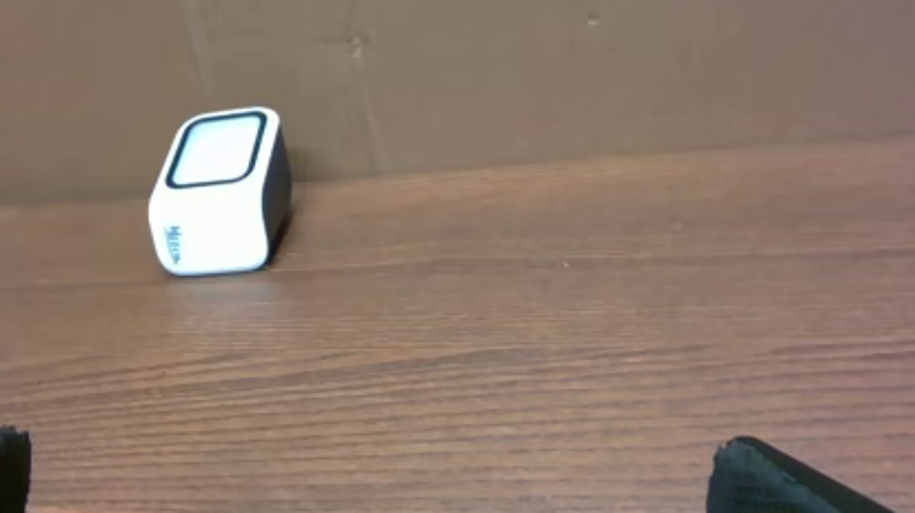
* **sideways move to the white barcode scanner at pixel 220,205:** 0.11 m left
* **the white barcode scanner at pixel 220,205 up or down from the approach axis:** down
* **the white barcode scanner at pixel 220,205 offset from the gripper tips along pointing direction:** 0.40 m
